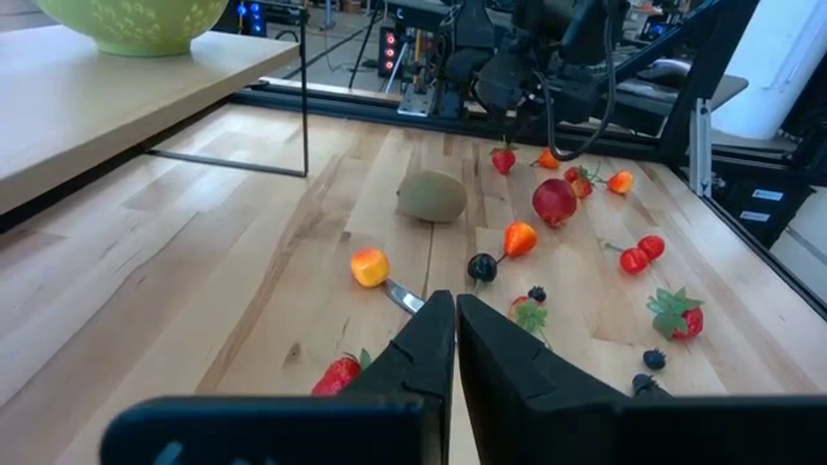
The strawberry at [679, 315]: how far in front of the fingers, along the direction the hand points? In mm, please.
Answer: The gripper's remaining advance to be level with the strawberry at [679, 315] is 189 mm.
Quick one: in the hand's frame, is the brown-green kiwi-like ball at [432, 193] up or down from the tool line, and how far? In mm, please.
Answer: In gripper coordinates, the vertical correction needed to align with the brown-green kiwi-like ball at [432, 193] is 48 mm down.
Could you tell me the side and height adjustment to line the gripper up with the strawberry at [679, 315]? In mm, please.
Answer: The horizontal and vertical correction to target the strawberry at [679, 315] is 194 mm to the right and 114 mm down.
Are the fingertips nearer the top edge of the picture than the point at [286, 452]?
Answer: Yes.
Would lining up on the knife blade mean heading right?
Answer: No.
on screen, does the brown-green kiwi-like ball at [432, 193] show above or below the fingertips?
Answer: The brown-green kiwi-like ball at [432, 193] appears above the fingertips in the photo.
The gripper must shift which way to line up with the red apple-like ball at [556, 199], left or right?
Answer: In the photo, the red apple-like ball at [556, 199] is found to the right of the gripper.
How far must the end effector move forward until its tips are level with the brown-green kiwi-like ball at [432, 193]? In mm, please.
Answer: Projected onto the approach axis, the distance from the fingertips to the brown-green kiwi-like ball at [432, 193] comes to 316 mm.
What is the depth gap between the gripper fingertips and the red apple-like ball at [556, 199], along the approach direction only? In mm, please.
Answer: The approach depth from the fingertips to the red apple-like ball at [556, 199] is about 339 mm.
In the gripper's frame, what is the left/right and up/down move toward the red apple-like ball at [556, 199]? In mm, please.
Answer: The sideways and vertical offset from the gripper's axis to the red apple-like ball at [556, 199] is 138 mm to the right and 60 mm down.
